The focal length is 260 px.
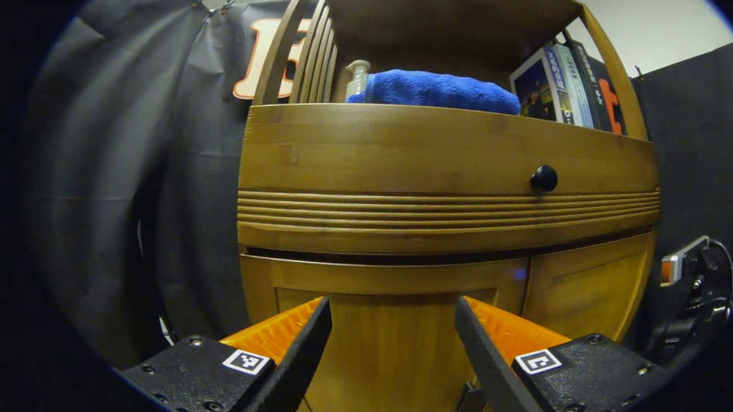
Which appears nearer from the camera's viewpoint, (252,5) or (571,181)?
(571,181)

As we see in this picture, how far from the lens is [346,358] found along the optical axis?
0.227m

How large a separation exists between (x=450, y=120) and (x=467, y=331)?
18.6 centimetres

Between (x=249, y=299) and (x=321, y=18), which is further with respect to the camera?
(x=321, y=18)

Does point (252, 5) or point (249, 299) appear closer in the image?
point (249, 299)

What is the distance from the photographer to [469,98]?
232 millimetres

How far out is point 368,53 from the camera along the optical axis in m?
0.576

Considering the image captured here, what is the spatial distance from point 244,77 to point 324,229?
0.612 meters

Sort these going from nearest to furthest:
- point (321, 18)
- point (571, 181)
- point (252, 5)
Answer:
1. point (571, 181)
2. point (321, 18)
3. point (252, 5)

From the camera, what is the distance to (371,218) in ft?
0.678

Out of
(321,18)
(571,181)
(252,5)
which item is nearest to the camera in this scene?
(571,181)

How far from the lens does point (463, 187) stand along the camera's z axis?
20.3 cm

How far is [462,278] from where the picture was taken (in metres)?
0.213

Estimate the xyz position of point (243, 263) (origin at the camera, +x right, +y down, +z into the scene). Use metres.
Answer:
(-0.118, 0.064, 0.221)

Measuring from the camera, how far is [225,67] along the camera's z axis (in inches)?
21.52

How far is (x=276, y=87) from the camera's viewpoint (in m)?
0.253

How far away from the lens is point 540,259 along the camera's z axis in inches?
8.39

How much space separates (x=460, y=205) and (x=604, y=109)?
38.3 cm

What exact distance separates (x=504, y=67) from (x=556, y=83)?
0.879 ft

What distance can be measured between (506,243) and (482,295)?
64 mm

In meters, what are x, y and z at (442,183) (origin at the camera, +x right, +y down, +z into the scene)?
(0.063, -0.020, 0.204)

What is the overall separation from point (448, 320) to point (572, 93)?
456 mm

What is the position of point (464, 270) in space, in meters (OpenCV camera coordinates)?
(0.085, 0.067, 0.212)
